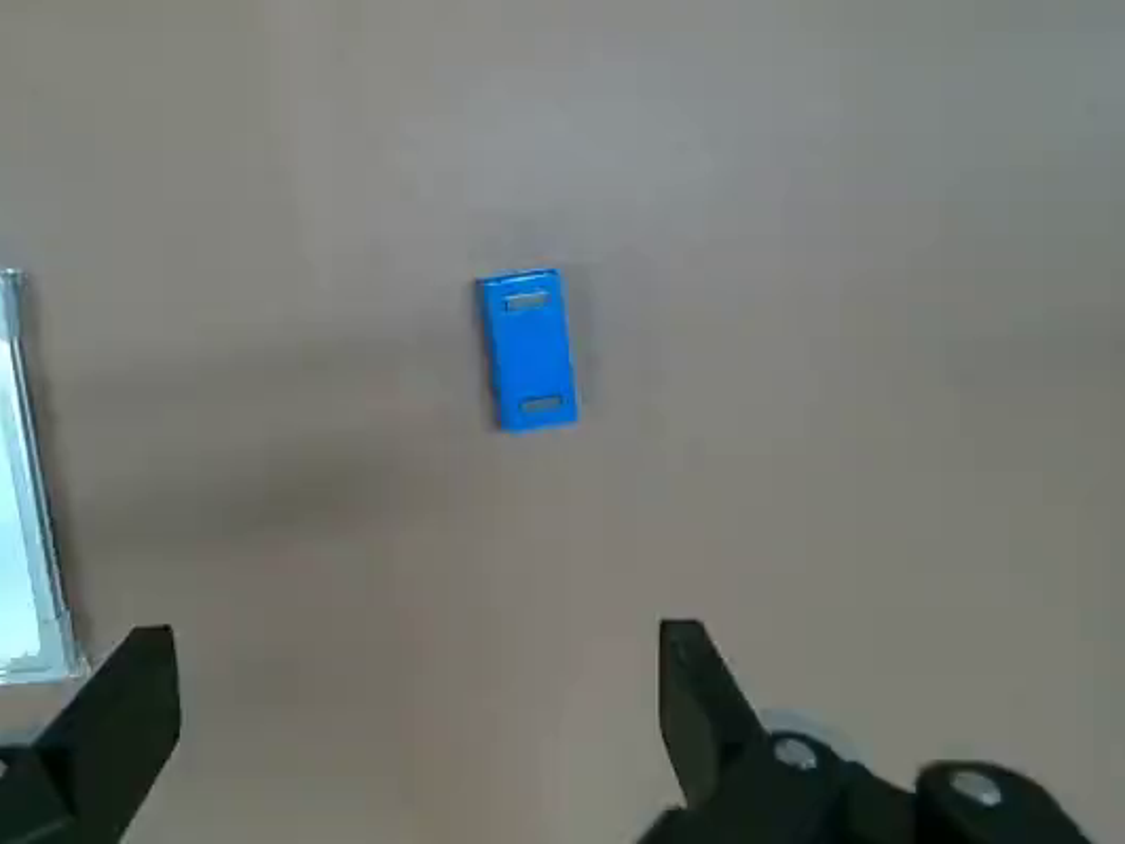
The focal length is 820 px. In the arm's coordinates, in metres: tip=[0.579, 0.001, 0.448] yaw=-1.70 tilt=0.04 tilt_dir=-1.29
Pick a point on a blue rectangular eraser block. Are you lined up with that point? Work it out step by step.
Blue rectangular eraser block: at (521, 303)
Where the gripper would land: (435, 356)
Error right in the image ≈ 0.058 m
Error up in the image ≈ 0.040 m
Image right, in the arm's axes = (cos(yaw), sin(yaw)) = (cos(-1.70), sin(-1.70)) = (-0.129, -0.992)
Image up, in the arm's axes = (-sin(yaw), cos(yaw)) = (0.992, -0.129)
Move = error right × image right + error up × image up = 0.058 × (-0.129, -0.992) + 0.040 × (0.992, -0.129) = (0.032, -0.063) m
Goal = tip + move = (0.579, 0.001) + (0.032, -0.063) = (0.611, -0.062) m
Length of the move = √(0.032² + (-0.063)²) = 0.071 m
Lined up (within 0.02 m)? 0.071 ≥ 0.02, so no
